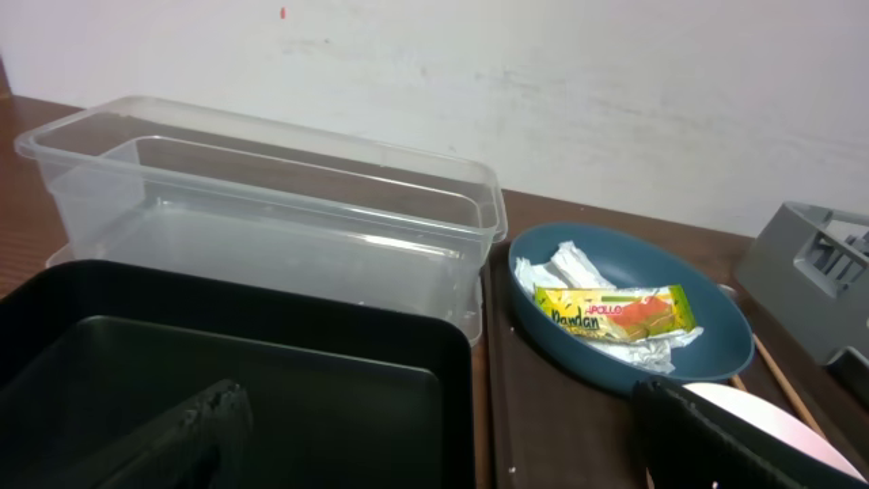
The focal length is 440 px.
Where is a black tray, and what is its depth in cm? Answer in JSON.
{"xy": [125, 334], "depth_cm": 29.0}
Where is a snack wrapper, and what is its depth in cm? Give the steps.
Location: (622, 314)
Endpoints: (614, 290), (615, 342)
Size in pixels = sqrt((615 - 614)^2 + (342 - 290)^2) = 52 px
Actual size ≈ 4.6 cm
Depth = focal length * actual size / size in pixels = 440 * 4.6 / 52 = 38.9 cm
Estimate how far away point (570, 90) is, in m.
0.550
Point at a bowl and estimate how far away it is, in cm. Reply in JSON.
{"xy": [632, 262], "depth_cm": 44.1}
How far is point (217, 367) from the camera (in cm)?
28.2
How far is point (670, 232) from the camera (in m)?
0.602
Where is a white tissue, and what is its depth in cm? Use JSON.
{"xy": [568, 269], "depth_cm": 40.3}
